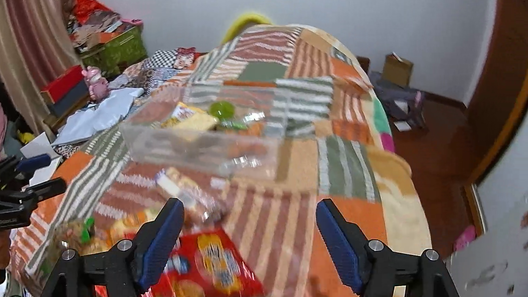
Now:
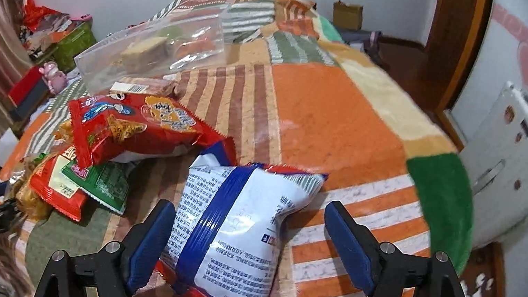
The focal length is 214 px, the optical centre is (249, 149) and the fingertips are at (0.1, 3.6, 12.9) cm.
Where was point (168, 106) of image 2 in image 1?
[217, 250]
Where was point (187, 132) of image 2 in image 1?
[234, 290]
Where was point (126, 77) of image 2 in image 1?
[174, 170]
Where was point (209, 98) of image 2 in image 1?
[253, 228]
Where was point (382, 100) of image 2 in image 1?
[404, 244]
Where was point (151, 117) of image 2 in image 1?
[204, 269]
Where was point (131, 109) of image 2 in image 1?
[187, 262]
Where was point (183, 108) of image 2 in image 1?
[230, 245]
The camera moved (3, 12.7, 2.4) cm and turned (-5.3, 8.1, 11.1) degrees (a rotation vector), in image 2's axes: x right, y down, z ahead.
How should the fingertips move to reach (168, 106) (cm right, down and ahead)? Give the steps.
Match in image 1: (217, 250)
Lens distortion: too large to triangulate
Estimated depth ≈ 17.7 cm
Right of the camera ≈ -7.2 cm
Down from the camera ≈ -3.7 cm
Offset = (right, down, depth) − fingertips = (-7.2, -3.7, 17.7) − (0.1, 3.6, 12.9) = (-7.3, -7.3, 4.8) cm
If I closed now, would that point be between the fingertips? no
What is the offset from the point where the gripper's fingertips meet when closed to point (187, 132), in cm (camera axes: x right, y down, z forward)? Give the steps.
Match in image 1: (234, 290)
Lens distortion: too large to triangulate
Estimated depth ≈ 15.3 cm
Right of the camera = (x − centre x) × depth / focal length = (187 − 249) × 15.3 / 214 = -4.4 cm
Down from the camera = (y − centre y) × depth / focal length = (132 − 149) × 15.3 / 214 = -1.2 cm
Offset = (right, down, depth) − fingertips = (-4.4, -1.2, 15.3) − (0.1, 3.6, 12.9) = (-4.5, -4.8, 2.4) cm
If I closed now, would that point be between the fingertips? no
